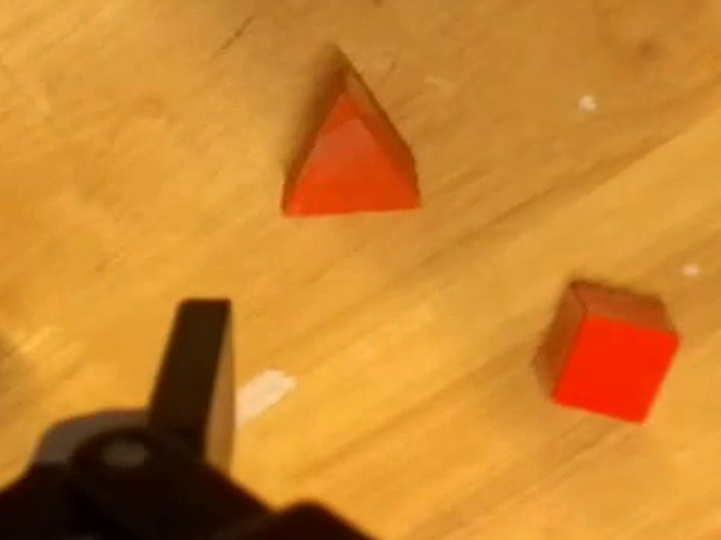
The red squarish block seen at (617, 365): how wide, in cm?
4.6 centimetres
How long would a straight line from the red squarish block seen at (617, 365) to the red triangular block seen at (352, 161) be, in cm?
13.1 centimetres
